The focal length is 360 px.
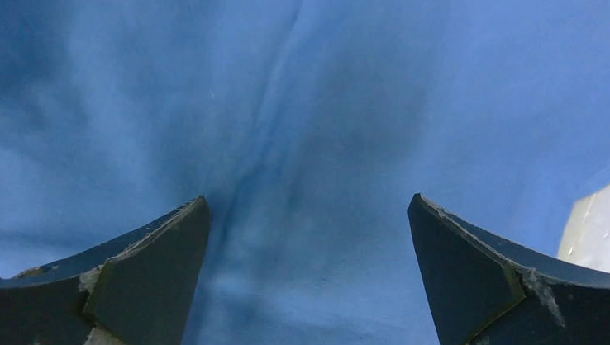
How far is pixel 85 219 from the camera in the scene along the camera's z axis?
0.533 feet

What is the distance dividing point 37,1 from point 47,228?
0.309 ft

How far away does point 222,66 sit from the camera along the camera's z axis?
171 millimetres

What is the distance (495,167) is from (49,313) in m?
0.261

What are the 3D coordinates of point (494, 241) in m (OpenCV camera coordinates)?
(0.051, 0.019, 0.095)

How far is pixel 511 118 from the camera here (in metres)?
0.247

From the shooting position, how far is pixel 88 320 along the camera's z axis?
0.232 ft

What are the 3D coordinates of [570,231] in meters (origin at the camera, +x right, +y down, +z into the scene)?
(0.222, 0.049, 0.292)

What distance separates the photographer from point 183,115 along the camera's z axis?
0.169 m

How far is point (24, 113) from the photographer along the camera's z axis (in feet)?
0.483

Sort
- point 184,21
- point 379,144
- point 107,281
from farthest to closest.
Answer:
point 379,144
point 184,21
point 107,281

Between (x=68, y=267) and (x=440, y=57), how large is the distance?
0.213 meters

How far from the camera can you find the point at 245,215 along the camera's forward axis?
0.189 metres

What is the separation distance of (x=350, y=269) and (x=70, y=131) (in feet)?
0.534

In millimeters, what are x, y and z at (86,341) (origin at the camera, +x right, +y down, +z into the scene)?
(-42, 33, 70)

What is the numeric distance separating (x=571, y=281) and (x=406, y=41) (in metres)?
0.172

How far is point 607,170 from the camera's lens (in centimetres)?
28.8

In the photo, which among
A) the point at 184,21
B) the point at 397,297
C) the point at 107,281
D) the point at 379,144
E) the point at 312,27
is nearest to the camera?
the point at 107,281

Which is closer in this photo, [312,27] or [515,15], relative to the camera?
[312,27]

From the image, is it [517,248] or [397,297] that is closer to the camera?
[517,248]

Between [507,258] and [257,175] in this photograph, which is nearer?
[507,258]

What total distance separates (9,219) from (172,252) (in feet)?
0.308

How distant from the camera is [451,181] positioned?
23.7cm
